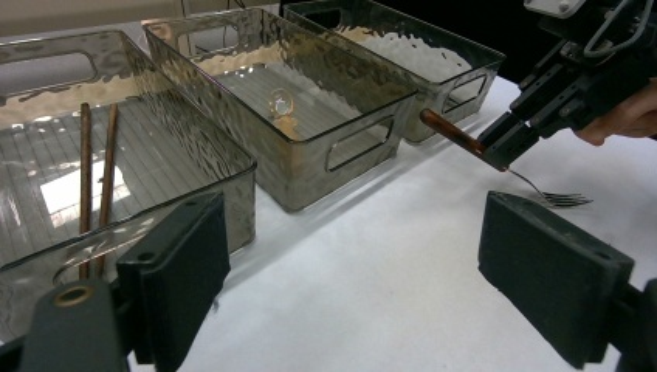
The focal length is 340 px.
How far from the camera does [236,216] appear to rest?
22.7 cm

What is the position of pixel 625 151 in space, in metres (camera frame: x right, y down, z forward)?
(0.380, -0.045, 0.427)

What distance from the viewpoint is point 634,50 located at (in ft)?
0.737

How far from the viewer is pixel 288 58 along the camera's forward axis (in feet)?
1.471

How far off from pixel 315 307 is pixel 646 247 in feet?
1.022

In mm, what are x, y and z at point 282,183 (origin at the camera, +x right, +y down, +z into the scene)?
(-37, -2, 270)

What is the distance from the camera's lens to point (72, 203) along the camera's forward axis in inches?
10.52

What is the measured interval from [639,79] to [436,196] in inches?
6.58

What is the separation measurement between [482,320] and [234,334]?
6.66 inches

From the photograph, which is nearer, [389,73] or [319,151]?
[319,151]

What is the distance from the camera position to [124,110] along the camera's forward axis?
1.200ft

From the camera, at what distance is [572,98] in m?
0.249

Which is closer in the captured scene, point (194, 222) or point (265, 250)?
point (194, 222)

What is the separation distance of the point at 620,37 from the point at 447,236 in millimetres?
185

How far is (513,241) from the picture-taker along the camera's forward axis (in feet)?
0.265

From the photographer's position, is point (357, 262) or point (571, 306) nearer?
point (571, 306)

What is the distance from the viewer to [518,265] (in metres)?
0.079

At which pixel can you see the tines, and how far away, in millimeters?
[561, 200], 340 millimeters
